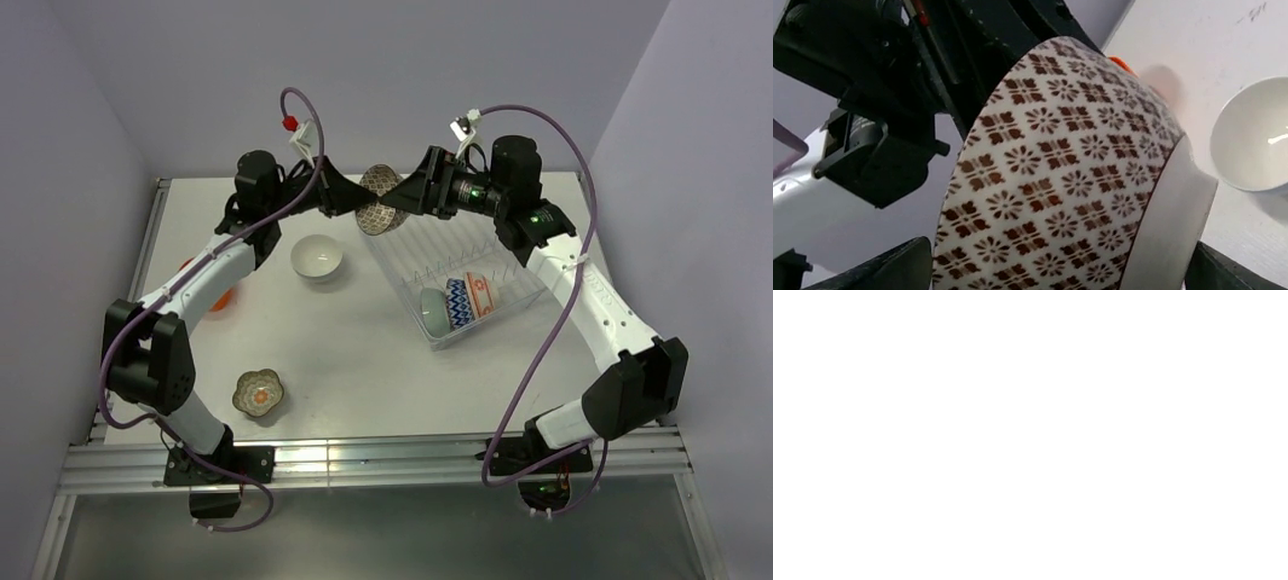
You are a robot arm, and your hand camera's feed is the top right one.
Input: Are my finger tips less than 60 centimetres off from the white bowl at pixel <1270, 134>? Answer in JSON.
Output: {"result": true}
